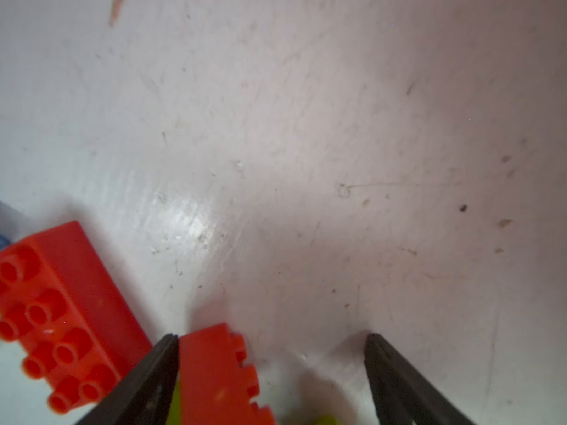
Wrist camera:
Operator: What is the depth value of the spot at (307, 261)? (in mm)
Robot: Around 93 mm.
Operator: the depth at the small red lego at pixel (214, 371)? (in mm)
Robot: Around 78 mm.
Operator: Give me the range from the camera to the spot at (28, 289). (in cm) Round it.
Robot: Around 8 cm.
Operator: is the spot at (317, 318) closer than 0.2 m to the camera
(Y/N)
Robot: Y.
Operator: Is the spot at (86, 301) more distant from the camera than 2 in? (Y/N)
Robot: Y.
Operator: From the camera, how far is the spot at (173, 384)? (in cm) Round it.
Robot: Around 9 cm.
